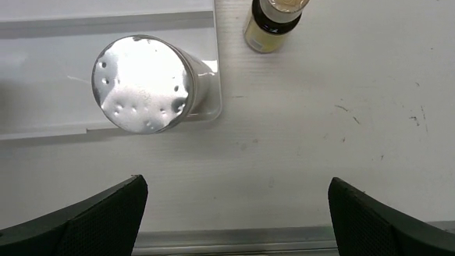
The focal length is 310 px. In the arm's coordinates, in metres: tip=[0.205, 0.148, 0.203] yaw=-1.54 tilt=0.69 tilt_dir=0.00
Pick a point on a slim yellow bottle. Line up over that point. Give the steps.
Slim yellow bottle: pixel (279, 1)
Going straight down, the gripper lands at: (240, 131)
Error right in the image ≈ 0.024 m
Error up in the image ≈ 0.094 m
Image right, in the arm's axes = (cos(yaw), sin(yaw)) = (cos(-1.54), sin(-1.54)) = (0.031, -1.000)
Image up, in the arm's axes = (-sin(yaw), cos(yaw)) = (1.000, 0.031)
Move = error right × image right + error up × image up = 0.024 × (0.031, -1.000) + 0.094 × (1.000, 0.031) = (0.095, -0.021) m
Goal = tip + move = (0.205, 0.148) + (0.095, -0.021) = (0.300, 0.127) m
Length of the move = √(0.095² + (-0.021)²) = 0.097 m
Lined up to begin with (within 0.02 m)? 0.097 ≥ 0.02, so no
